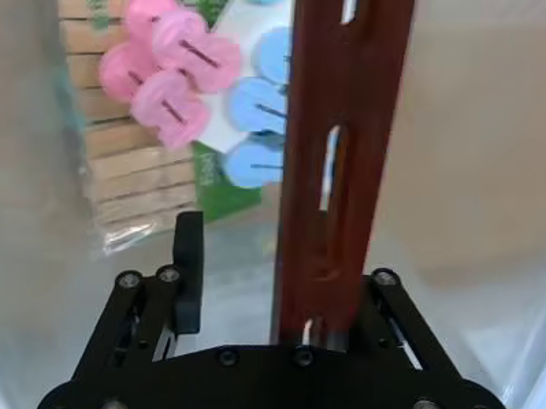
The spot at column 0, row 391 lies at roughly 14.1 inches from the camera.
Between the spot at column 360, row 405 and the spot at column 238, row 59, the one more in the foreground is the spot at column 360, row 405.
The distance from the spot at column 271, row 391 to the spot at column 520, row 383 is 18.2 inches.
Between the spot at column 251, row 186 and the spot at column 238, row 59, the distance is 2.7 inches.
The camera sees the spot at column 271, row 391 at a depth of 4.6 inches.
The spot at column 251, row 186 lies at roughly 10.6 inches from the camera.
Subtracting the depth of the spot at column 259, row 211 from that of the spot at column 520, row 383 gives 8.4 inches.
